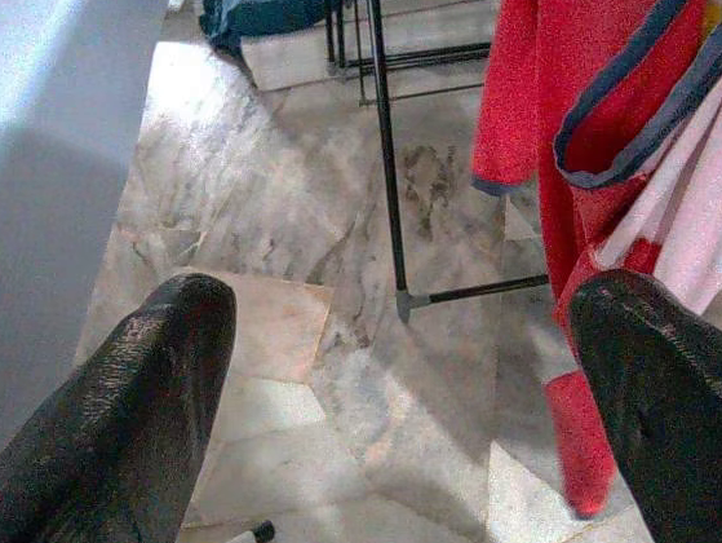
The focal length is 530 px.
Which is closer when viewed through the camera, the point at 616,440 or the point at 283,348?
the point at 616,440

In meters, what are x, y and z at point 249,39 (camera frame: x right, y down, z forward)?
(-0.252, -0.525, 1.189)

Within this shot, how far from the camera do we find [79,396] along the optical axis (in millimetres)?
63

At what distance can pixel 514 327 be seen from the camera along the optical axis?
84.5 centimetres

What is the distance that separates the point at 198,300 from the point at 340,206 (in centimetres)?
96.2

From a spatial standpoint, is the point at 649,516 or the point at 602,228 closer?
the point at 649,516

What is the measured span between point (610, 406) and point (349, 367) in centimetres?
75.9

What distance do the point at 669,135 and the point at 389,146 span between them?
49.2 cm

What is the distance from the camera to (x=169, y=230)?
40.51 inches

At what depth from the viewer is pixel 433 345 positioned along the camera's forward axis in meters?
0.839

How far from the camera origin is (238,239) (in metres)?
1.006

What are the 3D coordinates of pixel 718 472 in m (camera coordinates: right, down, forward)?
(0.042, 0.024, 0.061)

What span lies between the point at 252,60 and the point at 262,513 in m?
0.964

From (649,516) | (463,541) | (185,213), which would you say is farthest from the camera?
(185,213)

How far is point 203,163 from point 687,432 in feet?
3.843

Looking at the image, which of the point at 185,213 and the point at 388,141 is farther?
the point at 185,213

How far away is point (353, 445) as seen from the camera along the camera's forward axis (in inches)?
29.83

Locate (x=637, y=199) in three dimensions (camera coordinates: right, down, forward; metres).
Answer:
(0.149, -0.039, 0.281)

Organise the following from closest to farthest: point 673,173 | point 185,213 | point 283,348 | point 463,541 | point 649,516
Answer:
1. point 649,516
2. point 673,173
3. point 463,541
4. point 283,348
5. point 185,213

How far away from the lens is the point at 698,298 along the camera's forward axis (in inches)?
10.82

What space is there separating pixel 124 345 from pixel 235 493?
0.740 m

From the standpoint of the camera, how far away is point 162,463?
70mm

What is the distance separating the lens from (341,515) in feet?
2.310
